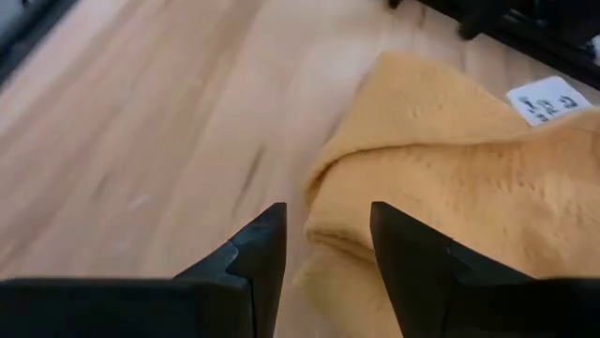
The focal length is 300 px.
How far do you reckon the point at (270, 253) is from the point at (191, 93)?
A. 134mm B. 382mm C. 227mm
A
How far from the point at (187, 87) is the point at (119, 158)?
A. 56mm B. 192mm C. 104mm
A
Camera-wise, the point at (181, 254) or the point at (187, 87), which is closer?
A. the point at (181, 254) B. the point at (187, 87)
A
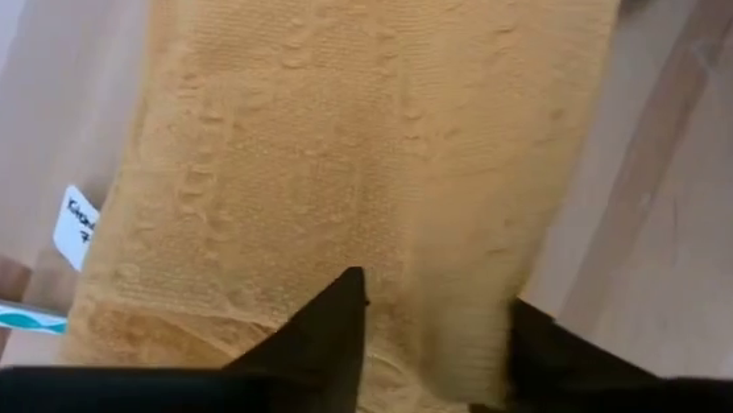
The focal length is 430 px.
How far do you reckon the point at (675, 280) is from the point at (202, 160)?
A. 107mm B. 171mm
B
How far from the point at (353, 397) is the point at (700, 114)?
A. 163mm B. 347mm
A
Camera-wise, the point at (202, 160) or the point at (675, 280), which is closer?
A. the point at (202, 160) B. the point at (675, 280)
A
